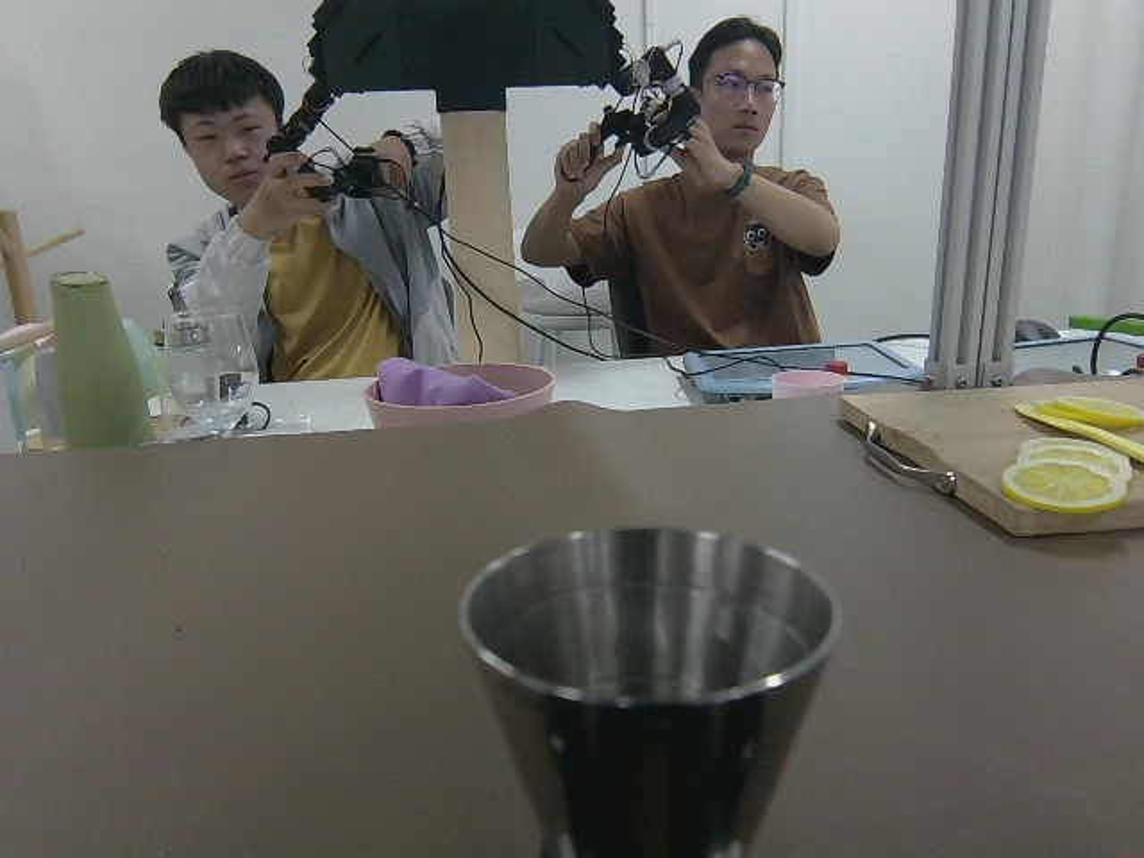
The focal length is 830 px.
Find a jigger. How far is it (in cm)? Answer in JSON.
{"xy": [649, 660], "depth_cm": 19.0}
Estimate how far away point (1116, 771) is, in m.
0.27
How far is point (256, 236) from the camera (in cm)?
139.3
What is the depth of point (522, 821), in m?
0.26
